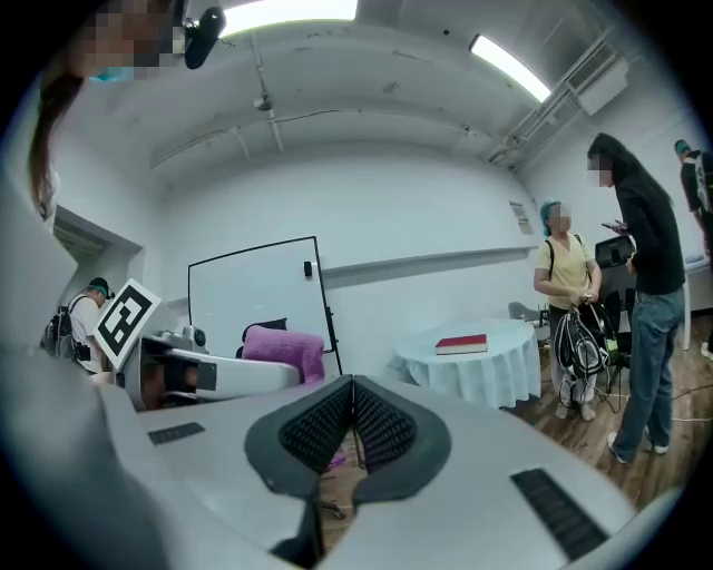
Distance of the red book @ (461, 344) from the lens? (Unit: meters) Answer: 0.789 meters
how far away is pixel (316, 370) from the camera in this shot
(Unit: meters) Answer: 0.128 meters
Is the gap between the camera and pixel (435, 235) smaller than 2 meters? True or false? Answer: True
depth from camera for pixel (224, 271)
(Unit: meters) Answer: 1.127 meters
What's the depth of pixel (322, 149) in this frame? (Unit: meters) Answer: 1.613 meters
Determine the additional camera distance of pixel (438, 202) over pixel (312, 301). (Unit: meters) Answer: 0.475 meters
Need depth of pixel (398, 347) from the camera. (Unit: meters) Answer: 1.183 meters
